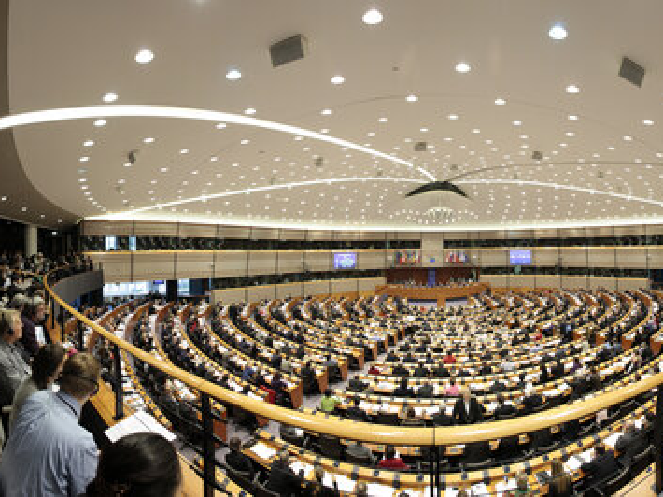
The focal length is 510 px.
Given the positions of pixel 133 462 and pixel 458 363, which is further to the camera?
pixel 458 363

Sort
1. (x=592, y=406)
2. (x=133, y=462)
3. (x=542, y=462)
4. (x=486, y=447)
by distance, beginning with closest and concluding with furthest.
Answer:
(x=133, y=462) → (x=592, y=406) → (x=542, y=462) → (x=486, y=447)

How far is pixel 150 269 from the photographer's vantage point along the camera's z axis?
27980 mm

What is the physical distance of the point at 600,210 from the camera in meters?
26.9

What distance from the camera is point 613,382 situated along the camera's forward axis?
1136 centimetres

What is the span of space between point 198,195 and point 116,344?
57.0 feet

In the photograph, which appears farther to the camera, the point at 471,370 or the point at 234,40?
the point at 471,370

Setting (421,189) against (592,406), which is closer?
(592,406)

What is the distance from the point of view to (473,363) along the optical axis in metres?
14.8

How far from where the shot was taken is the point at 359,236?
128 ft

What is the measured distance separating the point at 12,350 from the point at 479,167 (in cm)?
1528

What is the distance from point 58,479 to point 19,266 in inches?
763

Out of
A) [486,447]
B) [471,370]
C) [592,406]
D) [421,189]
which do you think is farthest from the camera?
[421,189]

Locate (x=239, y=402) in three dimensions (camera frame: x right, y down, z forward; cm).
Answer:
(-36, 63, 217)

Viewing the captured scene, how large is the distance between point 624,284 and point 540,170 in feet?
73.4

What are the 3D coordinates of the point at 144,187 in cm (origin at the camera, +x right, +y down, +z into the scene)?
(-564, -189, 1673)

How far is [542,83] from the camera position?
763 cm

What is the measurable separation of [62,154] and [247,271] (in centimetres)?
2245

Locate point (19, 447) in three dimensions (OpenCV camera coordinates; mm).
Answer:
(-1233, 801, 2230)

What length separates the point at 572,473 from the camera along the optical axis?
5417mm

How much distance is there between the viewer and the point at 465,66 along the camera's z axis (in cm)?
726

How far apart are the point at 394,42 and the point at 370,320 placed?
20.5 metres

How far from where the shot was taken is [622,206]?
24.9 m
